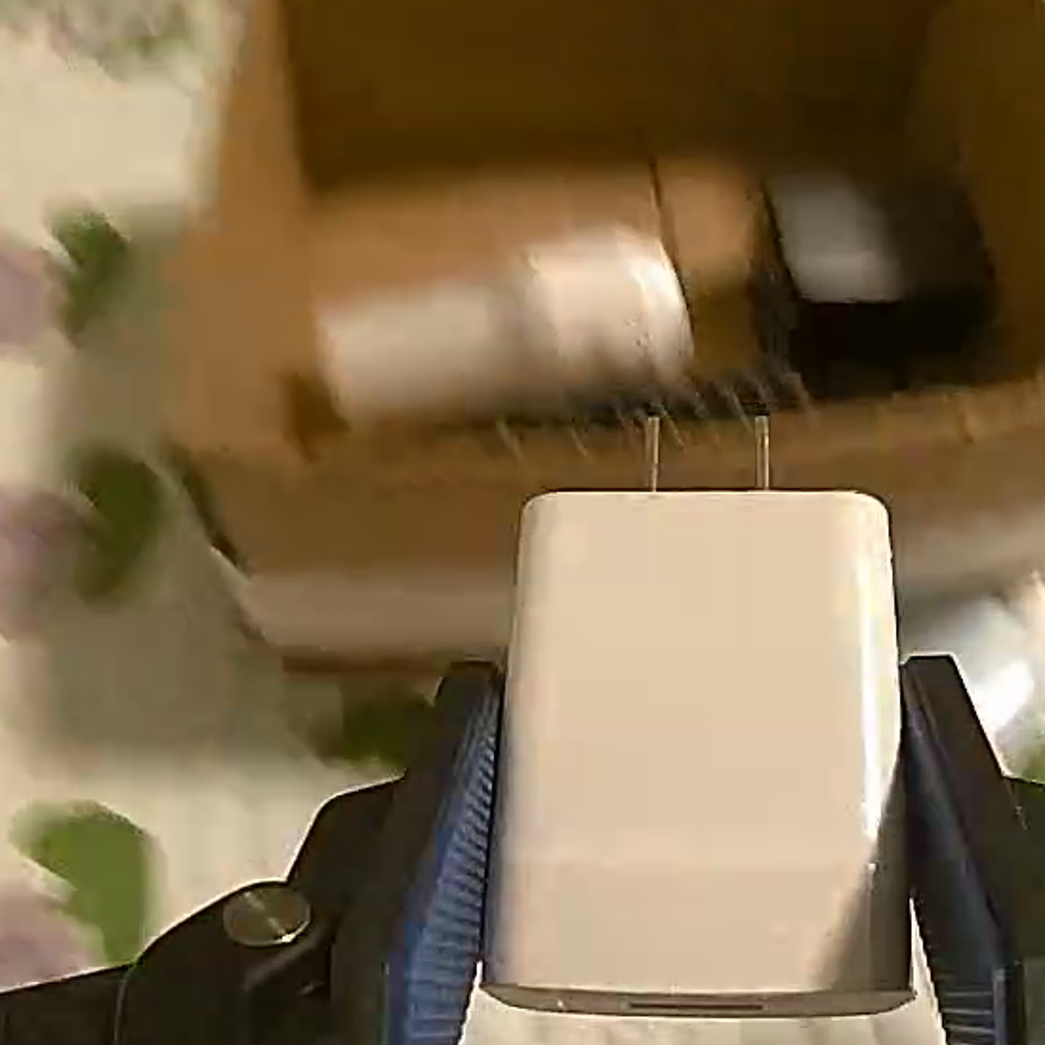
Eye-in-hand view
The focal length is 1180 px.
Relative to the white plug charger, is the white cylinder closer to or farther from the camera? farther
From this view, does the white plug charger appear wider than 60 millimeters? no
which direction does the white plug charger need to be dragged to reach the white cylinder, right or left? left
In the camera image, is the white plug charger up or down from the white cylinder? down
